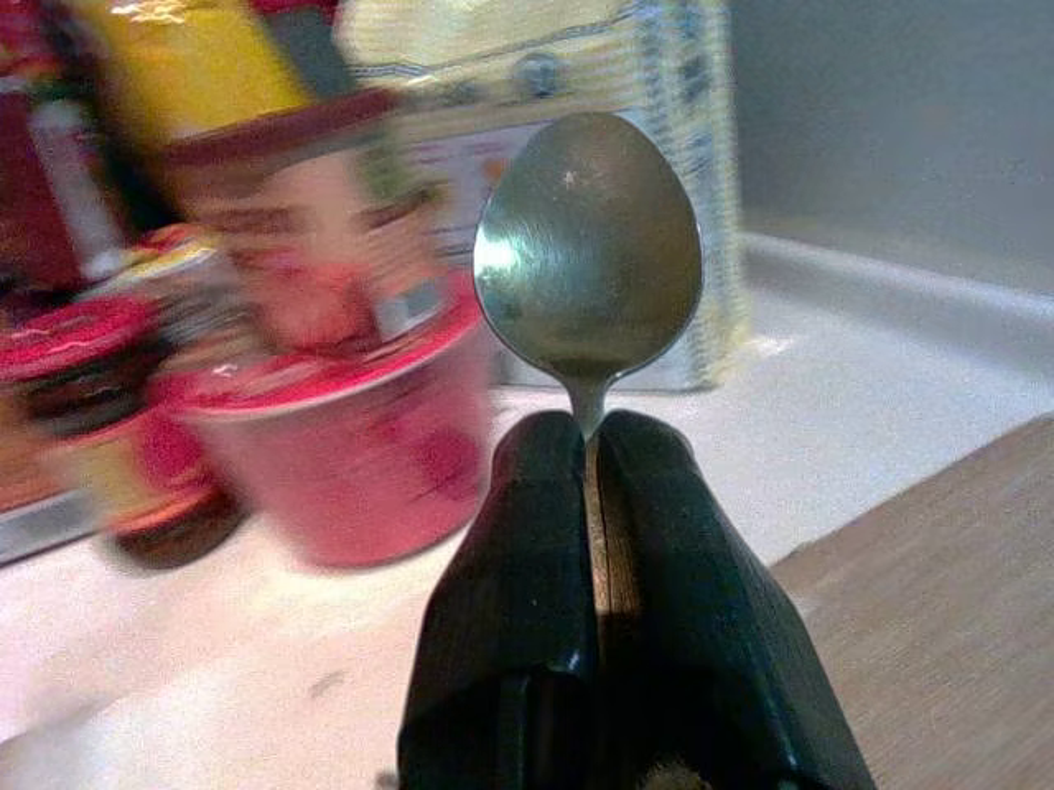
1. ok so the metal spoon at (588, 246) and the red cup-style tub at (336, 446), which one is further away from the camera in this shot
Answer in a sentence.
Of the metal spoon at (588, 246) and the red cup-style tub at (336, 446), the one sitting further away is the red cup-style tub.
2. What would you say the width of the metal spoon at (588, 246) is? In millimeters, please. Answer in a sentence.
The estimated width of the metal spoon at (588, 246) is 45 mm.
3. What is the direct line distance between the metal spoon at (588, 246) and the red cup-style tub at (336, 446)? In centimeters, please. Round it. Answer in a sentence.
The distance of the metal spoon at (588, 246) from the red cup-style tub at (336, 446) is about 14 cm.
